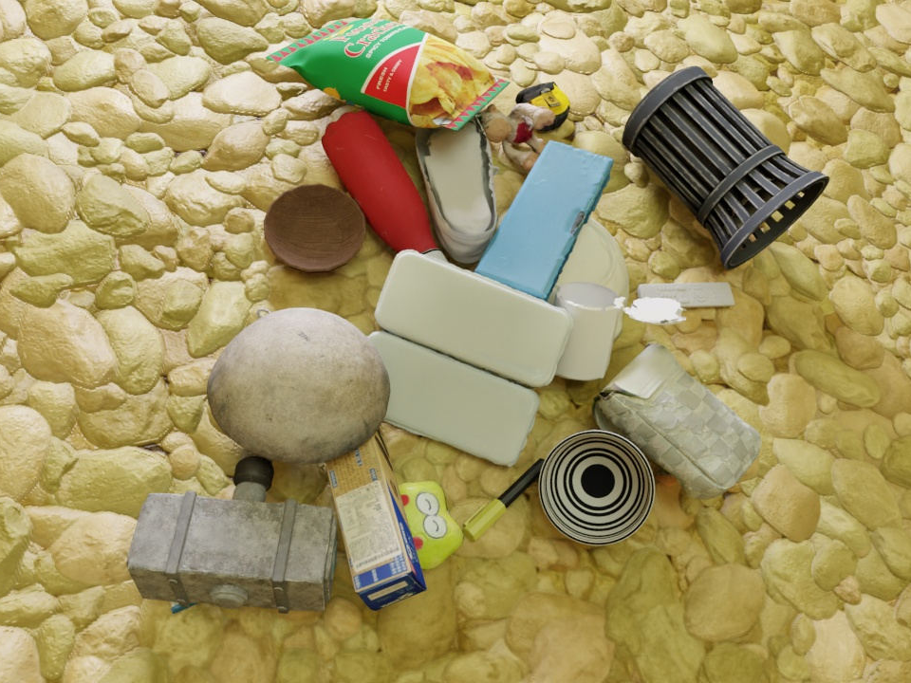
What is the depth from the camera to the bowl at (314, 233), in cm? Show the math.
Edge pixels: (263, 229), (366, 229)
Physical size across the line of sight ≈ 12.0 cm
Size in pixels = 366 - 263 = 103 px
Focal length ≈ 870 px
Depth = focal length · physical size / size in pixels = 870 · 12.0 / 103 = 101.4 cm
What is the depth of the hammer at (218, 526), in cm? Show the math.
Edge pixels: (131, 537), (336, 537)
Physical size across the line of sight ≈ 20.4 cm
Size in pixels = 336 - 131 = 205 px
Depth = focal length · physical size / size in pixels = 870 · 20.4 / 205 = 86.6 cm
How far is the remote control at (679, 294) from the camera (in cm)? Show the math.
Edge pixels: (637, 297), (733, 294)
Physical size across the line of sight ≈ 12.2 cm
Size in pixels = √((733 - 637)² + (297 - 294)²) = 96 px
Depth = focal length · physical size / size in pixels = 870 · 12.2 / 96 = 110.6 cm
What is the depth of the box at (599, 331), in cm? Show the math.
Edge pixels: (556, 305), (680, 305)
Physical size across the line of sight ≈ 14.1 cm
Size in pixels = 680 - 556 = 124 px
Depth = focal length · physical size / size in pixels = 870 · 14.1 / 124 = 98.9 cm
